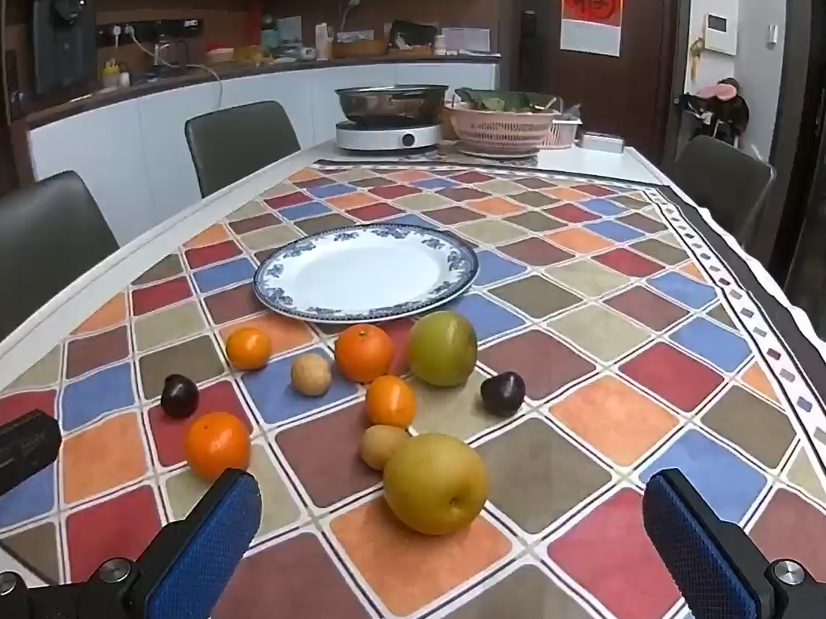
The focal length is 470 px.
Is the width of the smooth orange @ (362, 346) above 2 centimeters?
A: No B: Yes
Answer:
B
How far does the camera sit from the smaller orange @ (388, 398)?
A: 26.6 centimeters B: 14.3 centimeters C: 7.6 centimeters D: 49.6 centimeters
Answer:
A
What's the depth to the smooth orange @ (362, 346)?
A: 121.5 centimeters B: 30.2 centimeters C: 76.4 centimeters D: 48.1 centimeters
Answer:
B
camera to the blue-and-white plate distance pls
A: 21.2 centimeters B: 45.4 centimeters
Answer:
B
